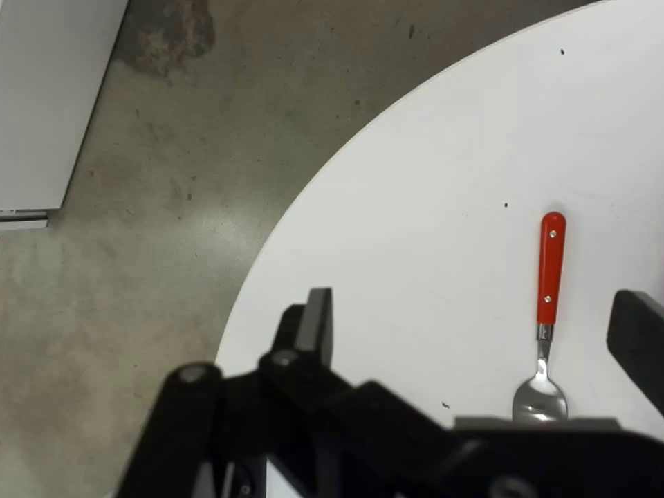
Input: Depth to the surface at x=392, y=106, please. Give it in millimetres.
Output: It's roughly 433 mm from the lens.
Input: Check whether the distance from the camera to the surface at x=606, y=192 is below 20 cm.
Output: no
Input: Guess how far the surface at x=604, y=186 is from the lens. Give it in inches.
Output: Approximately 14.5 in.
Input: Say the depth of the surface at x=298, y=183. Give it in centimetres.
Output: 130.3 cm, roughly.
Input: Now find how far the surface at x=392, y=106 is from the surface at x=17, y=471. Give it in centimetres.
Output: Looks like 196.6 cm.
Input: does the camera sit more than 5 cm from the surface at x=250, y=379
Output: yes
